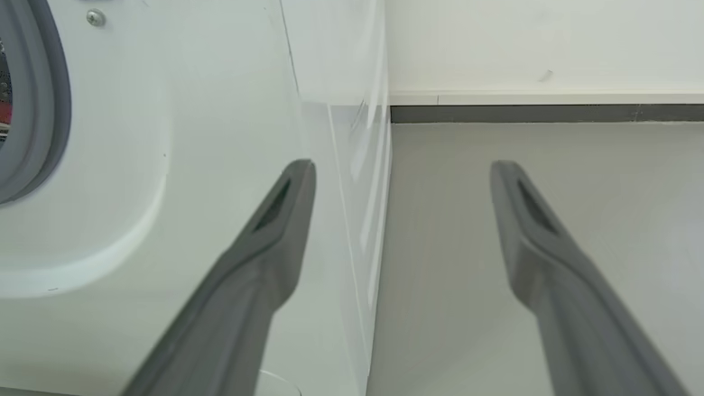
Give an estimate of the distance between the grey seal near 41,97 and the surface at 389,13.
About 635 mm.
How distant is the surface at 566,345 from the surface at 514,180?
About 40 mm.
Which one is closer up, the grey seal near 41,97 or the surface at 569,386?
The surface at 569,386.
In three-dimensional space, how far apart are the surface at 569,386 and the surface at 33,159?
About 342 mm.
How far from the camera would you say the surface at 389,13 is?
About 780 mm.
The surface at 661,302 closer than 330 mm to the lens? True or false?
False.
Work out how far the surface at 514,180 is from the camera's viewpoint.
About 98 mm.
